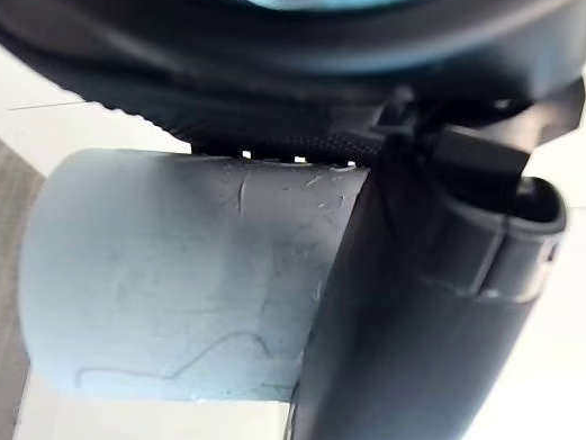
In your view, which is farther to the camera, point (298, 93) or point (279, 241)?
point (279, 241)

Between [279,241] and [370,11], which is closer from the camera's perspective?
[370,11]

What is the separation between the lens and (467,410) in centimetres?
6.6

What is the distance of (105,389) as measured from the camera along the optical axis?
0.335 ft

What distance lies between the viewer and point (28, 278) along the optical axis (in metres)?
0.103

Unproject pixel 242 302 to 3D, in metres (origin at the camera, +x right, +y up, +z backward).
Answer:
(-0.014, -0.023, -0.095)

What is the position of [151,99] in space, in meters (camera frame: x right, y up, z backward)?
(-0.026, 0.023, -0.070)

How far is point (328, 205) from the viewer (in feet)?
0.313

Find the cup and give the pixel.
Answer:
(182, 271)

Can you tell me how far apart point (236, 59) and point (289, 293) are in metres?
0.058

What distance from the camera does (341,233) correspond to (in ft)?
0.304

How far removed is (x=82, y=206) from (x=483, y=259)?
0.338 ft

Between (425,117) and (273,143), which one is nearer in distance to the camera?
(425,117)

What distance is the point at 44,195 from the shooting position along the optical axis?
10.8 centimetres

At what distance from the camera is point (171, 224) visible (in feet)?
0.328

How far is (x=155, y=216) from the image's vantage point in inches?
3.99

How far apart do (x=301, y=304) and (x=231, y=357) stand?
25 mm

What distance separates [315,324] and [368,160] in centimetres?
4.5
